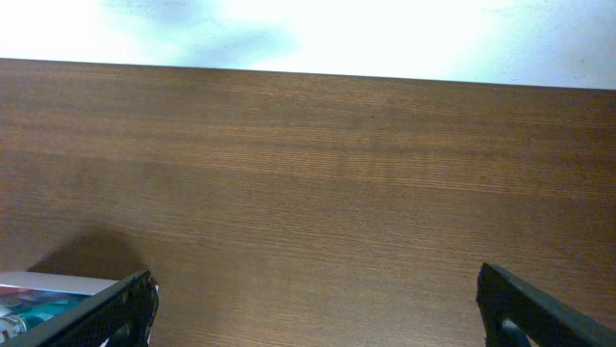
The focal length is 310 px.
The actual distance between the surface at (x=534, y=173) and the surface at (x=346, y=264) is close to 261 mm.
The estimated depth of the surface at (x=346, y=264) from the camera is 379 mm.
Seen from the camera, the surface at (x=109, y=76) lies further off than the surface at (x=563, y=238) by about 110 mm.
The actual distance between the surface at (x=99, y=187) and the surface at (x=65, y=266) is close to 110 mm.
